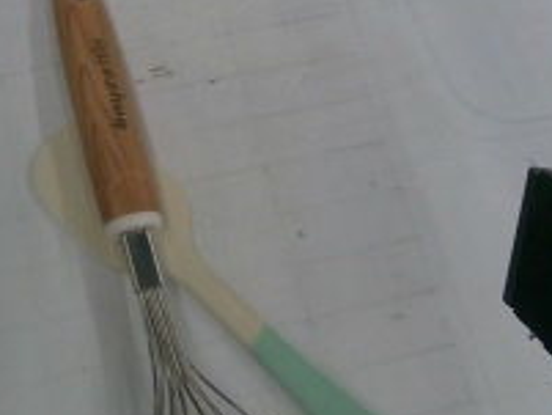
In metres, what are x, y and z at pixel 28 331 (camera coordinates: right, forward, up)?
(-0.087, 0.201, -0.044)

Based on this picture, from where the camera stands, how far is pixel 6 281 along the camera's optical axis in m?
0.203

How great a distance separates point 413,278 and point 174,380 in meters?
0.095

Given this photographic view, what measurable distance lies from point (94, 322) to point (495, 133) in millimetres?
173

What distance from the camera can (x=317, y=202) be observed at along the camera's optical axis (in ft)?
0.769

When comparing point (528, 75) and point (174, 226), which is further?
point (528, 75)

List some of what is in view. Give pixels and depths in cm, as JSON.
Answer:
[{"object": "spoon", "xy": [223, 314], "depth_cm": 21.6}]

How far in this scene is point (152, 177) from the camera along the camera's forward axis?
205mm

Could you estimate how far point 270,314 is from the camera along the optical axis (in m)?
0.221

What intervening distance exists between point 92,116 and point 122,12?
6.1cm

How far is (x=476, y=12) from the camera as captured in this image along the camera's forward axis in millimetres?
270

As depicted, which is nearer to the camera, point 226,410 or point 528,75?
point 226,410

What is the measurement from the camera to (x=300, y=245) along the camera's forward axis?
229mm

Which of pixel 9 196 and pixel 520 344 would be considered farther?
pixel 520 344

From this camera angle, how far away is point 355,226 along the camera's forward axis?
0.773ft

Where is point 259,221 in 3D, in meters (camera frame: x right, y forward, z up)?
(-0.007, 0.228, -0.005)

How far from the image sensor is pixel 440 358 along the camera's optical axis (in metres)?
0.230

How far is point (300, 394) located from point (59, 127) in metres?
0.131
